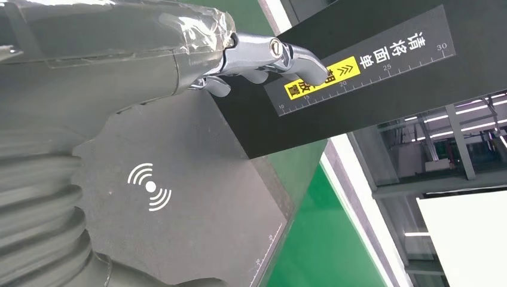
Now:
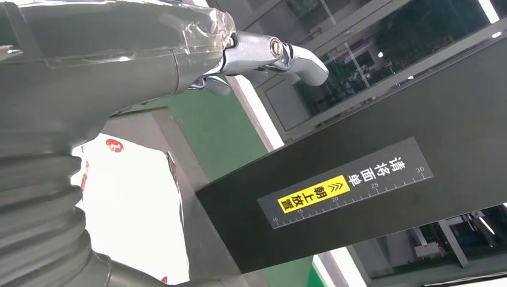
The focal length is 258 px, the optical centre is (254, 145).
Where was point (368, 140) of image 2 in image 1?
[388, 12]
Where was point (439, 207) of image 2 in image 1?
[454, 89]
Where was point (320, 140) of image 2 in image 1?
[333, 15]
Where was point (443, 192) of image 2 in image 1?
[462, 73]
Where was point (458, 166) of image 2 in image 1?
[488, 40]
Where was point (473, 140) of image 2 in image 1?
out of view
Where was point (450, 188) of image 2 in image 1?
[471, 67]
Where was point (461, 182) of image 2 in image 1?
[486, 60]
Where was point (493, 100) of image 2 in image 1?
out of view
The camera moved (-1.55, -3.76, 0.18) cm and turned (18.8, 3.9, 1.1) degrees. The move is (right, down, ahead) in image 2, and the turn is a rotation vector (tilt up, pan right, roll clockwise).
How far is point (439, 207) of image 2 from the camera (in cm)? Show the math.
Match in image 1: (454, 89)
Lens distortion: small
Corrected for the turn = (454, 89) rotated by (-18.8, -3.9, -1.1) degrees = (424, 172)
Shift in y = 172 - 207 = -35 px
Pixels from centre = 172 - 145 = 27 px
Depth = (focal length * move down - pixels from centre * move ahead) / shift = (258 * (-3.76) - 27 * 0.18) / (-35) = (-970.08 - 4.86) / (-35) = -974.94 / (-35) = 27.9 cm
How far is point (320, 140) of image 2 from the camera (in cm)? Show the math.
Match in image 1: (333, 15)
Lens distortion: small
Corrected for the turn = (333, 15) rotated by (-18.8, -3.9, -1.1) degrees = (306, 109)
Shift in y = 109 - 140 = -31 px
Pixels from centre = 109 - 145 = -36 px
Depth = (focal length * move down - pixels from centre * move ahead) / shift = (258 * (-3.76) - (-36) * 0.18) / (-31) = (-970.08 - (-6.48)) / (-31) = -963.6 / (-31) = 31.1 cm
